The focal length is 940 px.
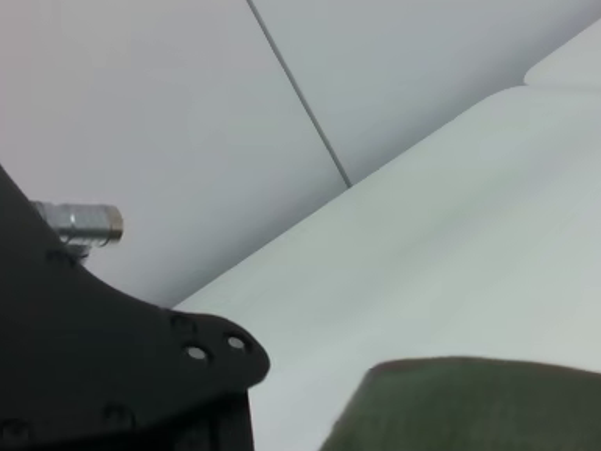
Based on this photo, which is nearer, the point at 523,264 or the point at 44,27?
the point at 523,264

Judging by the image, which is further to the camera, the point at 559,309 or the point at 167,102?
the point at 167,102

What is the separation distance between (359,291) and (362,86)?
253mm

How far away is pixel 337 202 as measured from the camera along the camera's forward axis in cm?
75.3

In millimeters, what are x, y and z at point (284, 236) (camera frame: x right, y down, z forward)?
(-12, 9, 752)

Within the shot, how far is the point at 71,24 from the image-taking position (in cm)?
70.5

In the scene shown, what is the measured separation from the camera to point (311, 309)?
1.983 feet

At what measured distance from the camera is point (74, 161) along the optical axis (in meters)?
0.730

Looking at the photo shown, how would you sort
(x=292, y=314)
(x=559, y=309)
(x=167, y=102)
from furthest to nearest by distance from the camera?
(x=167, y=102)
(x=292, y=314)
(x=559, y=309)

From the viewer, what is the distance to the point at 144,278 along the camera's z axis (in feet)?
2.525

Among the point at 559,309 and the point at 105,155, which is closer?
the point at 559,309

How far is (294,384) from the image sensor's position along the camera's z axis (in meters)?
0.530

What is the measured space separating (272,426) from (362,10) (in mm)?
396

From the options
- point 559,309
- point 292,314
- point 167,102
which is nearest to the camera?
point 559,309

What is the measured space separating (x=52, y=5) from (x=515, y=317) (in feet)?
1.378

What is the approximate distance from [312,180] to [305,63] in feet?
0.318

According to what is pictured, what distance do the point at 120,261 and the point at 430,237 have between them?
0.904 feet

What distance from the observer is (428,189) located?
0.678m

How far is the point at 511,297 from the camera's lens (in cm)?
48.9

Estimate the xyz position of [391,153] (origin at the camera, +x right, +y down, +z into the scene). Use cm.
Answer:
(7.7, -6.1, 80.5)

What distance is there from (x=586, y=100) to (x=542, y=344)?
287 mm

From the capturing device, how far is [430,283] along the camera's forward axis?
550 millimetres

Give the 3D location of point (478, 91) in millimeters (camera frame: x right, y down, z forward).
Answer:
(154, -117, 820)
